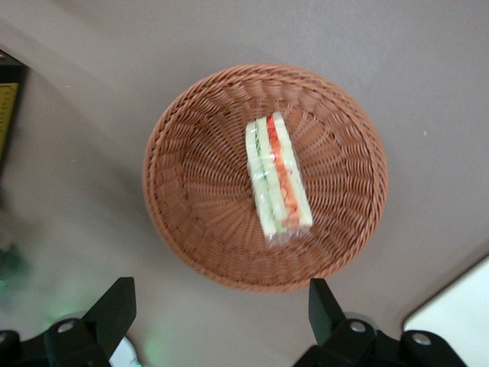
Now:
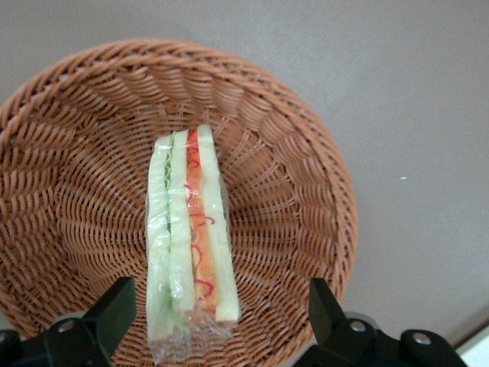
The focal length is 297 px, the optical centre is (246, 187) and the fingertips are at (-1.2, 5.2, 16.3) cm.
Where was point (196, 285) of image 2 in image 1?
[286, 207]
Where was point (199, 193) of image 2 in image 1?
[280, 156]
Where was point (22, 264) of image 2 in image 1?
[170, 213]
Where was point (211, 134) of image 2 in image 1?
[282, 118]
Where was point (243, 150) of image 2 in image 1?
[303, 125]
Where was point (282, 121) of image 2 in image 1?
[329, 105]
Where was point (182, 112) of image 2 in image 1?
[260, 105]
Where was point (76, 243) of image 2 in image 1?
[196, 199]
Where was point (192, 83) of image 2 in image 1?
[269, 87]
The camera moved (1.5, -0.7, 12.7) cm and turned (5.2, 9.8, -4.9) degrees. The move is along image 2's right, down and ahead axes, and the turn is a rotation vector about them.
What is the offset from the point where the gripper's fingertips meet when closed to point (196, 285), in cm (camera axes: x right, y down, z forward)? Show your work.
Match in image 1: (286, 207)
Lens distortion: small
Corrected for the turn = (286, 207) rotated by (-5.2, -9.8, 4.9) degrees = (232, 235)
Shift in y = 235 - 285 = -50 px
Pixels from centre = 235 - 187 = 48 px
Depth = (focal length * move down - pixels from centre * move ahead) / shift = (297 * (-0.7) - 48 * 12.7) / (-50) = (-207.9 - 609.6) / (-50) = -817.5 / (-50) = 16.4 cm
Right of the camera = (x - centre x) * depth / focal length = (196 - 246) * 16.4 / 297 = -2.8 cm
Down from the camera = (y - centre y) * depth / focal length = (285 - 187) * 16.4 / 297 = 5.4 cm
From the fingertips = (right, down, depth) - fingertips = (-2.8, 5.4, 16.4) - (-1.2, 5.2, 16.3) = (-1.6, 0.2, 0.1) cm
Is that point where the fingertips would close? yes
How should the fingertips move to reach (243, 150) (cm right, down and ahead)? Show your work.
Match in image 1: (303, 125)
Lens distortion: small, but there's too little parallax to triangulate reliably
Depth by eye ~ 25.1 cm
Right of the camera = (x - centre x) * depth / focal length = (243 - 246) * 25.1 / 297 = -0.3 cm
Down from the camera = (y - centre y) * depth / focal length = (150 - 187) * 25.1 / 297 = -3.1 cm
From the fingertips = (right, down, depth) - fingertips = (-0.3, -3.1, 25.1) - (-1.2, 5.2, 16.3) = (0.9, -8.3, 8.8) cm
Is that point where the fingertips would close? no
